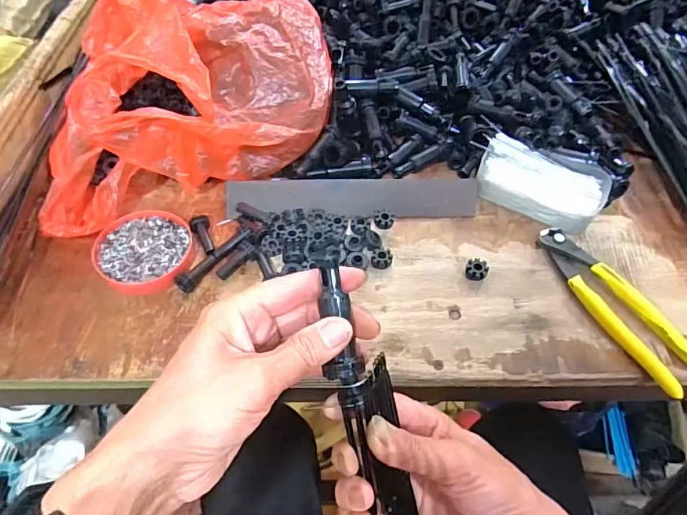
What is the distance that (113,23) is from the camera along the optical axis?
45.3cm

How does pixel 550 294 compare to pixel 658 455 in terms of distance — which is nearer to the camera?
pixel 550 294

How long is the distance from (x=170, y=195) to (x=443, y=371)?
0.309 metres

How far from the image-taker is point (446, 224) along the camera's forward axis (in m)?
0.453

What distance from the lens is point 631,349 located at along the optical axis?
14.49 inches

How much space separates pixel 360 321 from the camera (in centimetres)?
26.3

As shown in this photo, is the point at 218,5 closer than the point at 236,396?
No

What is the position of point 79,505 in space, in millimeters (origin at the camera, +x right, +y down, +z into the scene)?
(-110, 103, 193)

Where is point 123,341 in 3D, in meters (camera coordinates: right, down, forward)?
(-0.174, 0.067, 0.367)

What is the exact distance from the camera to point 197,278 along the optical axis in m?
0.388

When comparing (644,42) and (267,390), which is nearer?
(267,390)

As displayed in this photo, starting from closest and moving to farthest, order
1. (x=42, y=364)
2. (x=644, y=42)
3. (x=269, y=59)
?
(x=42, y=364), (x=269, y=59), (x=644, y=42)

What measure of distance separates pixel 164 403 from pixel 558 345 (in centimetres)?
30.8

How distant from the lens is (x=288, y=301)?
0.256 m

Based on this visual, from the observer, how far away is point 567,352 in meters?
0.377

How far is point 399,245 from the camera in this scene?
437mm

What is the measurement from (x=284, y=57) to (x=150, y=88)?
0.142 m

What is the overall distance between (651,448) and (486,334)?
0.623 metres

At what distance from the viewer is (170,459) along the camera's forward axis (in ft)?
0.657

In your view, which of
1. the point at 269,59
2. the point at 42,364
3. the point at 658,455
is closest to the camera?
the point at 42,364

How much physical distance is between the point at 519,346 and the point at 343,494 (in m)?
0.196

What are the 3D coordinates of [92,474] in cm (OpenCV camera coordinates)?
(-10.6, 9.2, 19.6)

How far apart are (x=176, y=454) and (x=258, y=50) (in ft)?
1.271
